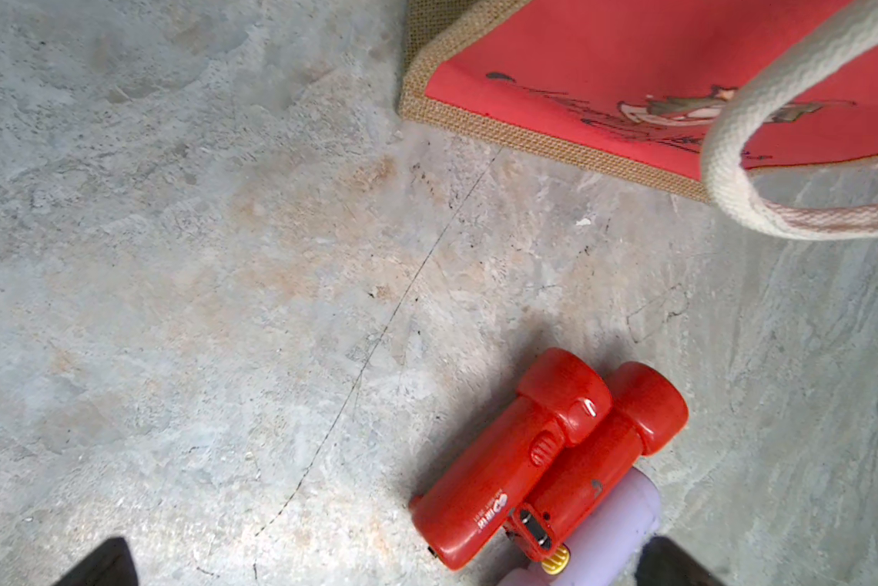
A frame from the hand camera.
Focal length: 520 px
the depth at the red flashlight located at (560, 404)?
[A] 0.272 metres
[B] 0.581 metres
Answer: [A]
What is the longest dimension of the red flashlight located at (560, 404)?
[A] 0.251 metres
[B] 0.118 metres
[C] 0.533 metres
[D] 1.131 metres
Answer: [B]
